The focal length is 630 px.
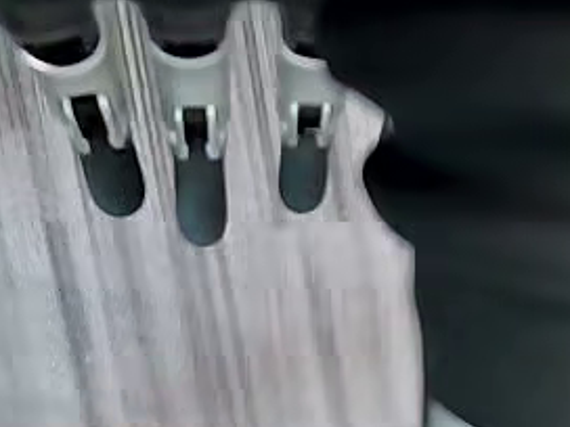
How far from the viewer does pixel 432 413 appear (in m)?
0.08

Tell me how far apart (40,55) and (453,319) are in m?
0.10

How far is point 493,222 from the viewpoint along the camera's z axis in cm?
6.4

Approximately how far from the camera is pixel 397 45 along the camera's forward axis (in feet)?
0.21

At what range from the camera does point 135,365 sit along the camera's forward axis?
564 mm

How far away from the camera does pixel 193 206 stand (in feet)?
0.65

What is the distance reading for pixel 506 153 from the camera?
0.208 ft

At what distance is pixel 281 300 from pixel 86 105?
496 mm

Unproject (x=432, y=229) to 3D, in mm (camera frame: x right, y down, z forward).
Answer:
(16, 2, 68)

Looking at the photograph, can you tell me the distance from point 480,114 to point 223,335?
558 mm

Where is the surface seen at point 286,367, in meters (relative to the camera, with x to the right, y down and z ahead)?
(0.002, 0.154, 0.622)

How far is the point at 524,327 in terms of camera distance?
68mm

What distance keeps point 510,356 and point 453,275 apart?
0.47 inches

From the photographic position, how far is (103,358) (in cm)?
55.5

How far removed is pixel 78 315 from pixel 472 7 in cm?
54.2

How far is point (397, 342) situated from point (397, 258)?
0.299ft

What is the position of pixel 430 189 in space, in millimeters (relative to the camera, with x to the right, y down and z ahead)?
(15, -2, 67)

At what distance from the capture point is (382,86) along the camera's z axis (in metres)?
0.07
